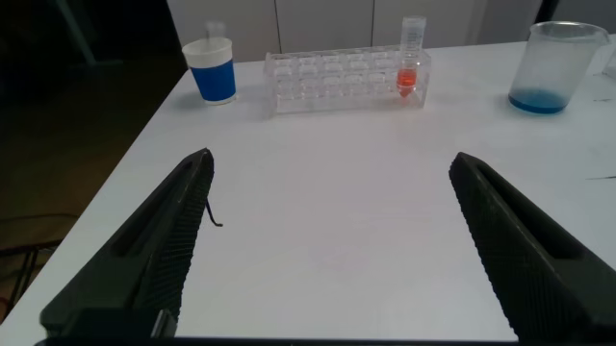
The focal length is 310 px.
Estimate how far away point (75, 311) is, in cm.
6.1
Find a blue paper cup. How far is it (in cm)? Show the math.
Pixel: (208, 54)
Opposite edges: (206, 39), (211, 104)
Apparent size = sqrt((211 - 206)^2 + (104 - 39)^2) = 65 px
Physical size: about 10.7 cm
Distance from the camera = focal length * physical size / apparent size = 310 * 10.7 / 65 = 51.0 cm
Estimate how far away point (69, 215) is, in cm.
147.5
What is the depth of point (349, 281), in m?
0.27
